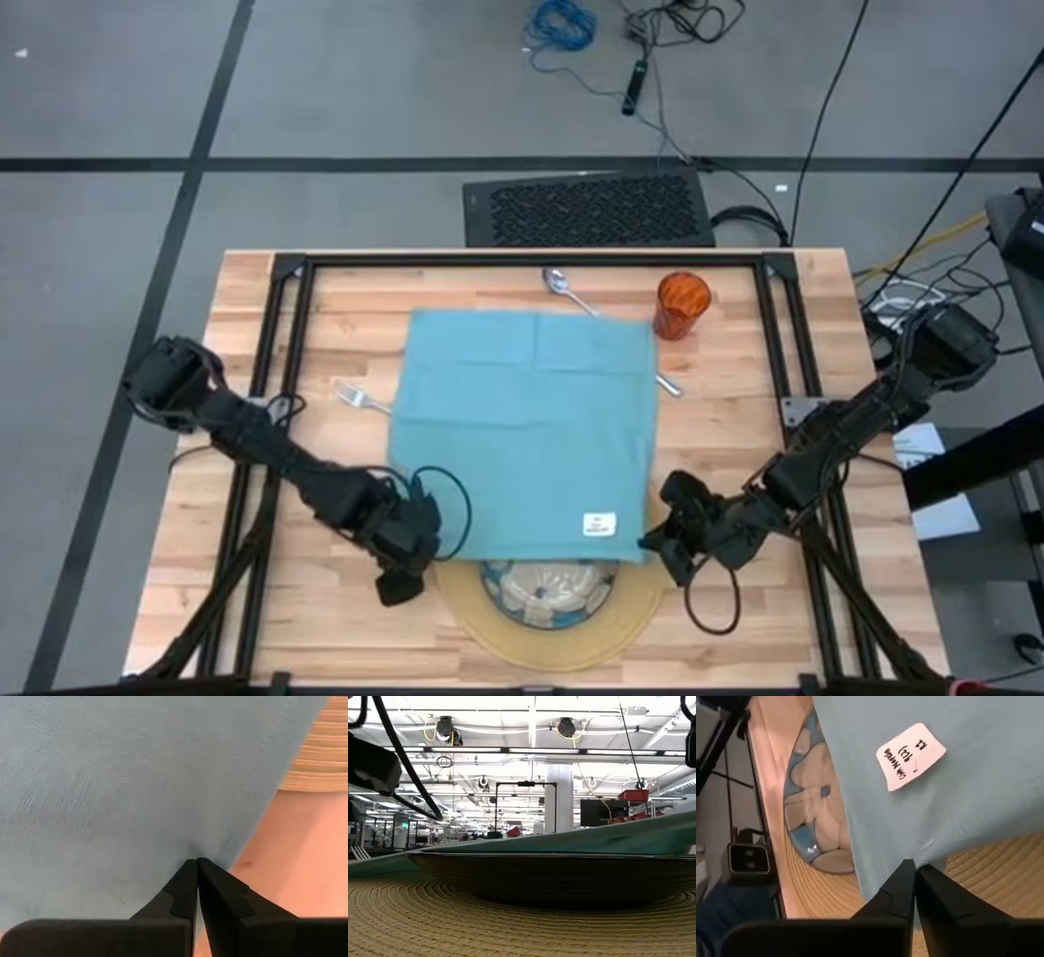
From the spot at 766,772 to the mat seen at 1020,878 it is 40.0 centimetres.
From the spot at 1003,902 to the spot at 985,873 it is 1.9 centimetres.
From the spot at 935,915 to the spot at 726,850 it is 29.1 centimetres.
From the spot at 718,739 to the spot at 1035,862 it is 69.5 centimetres.
